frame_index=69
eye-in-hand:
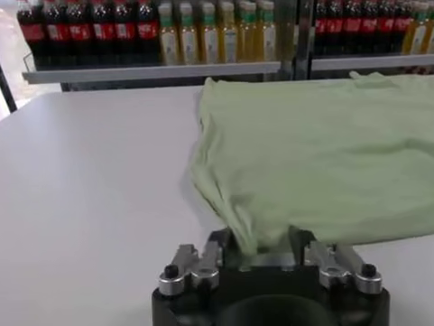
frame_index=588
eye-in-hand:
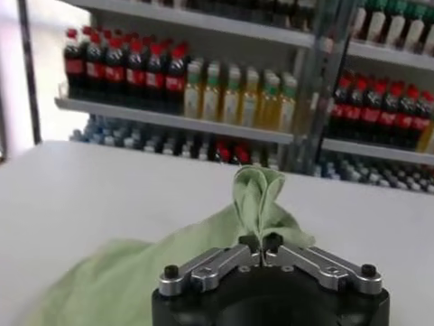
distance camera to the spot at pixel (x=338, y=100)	1080 mm
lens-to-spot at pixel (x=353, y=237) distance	454 mm
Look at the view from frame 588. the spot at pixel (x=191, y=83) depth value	1091 mm
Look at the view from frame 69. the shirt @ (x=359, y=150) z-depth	350 mm
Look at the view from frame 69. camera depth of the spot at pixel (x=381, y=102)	502 mm
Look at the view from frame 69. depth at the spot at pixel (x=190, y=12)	1022 mm
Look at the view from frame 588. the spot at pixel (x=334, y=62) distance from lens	925 mm
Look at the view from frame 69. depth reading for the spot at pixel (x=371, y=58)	1121 mm
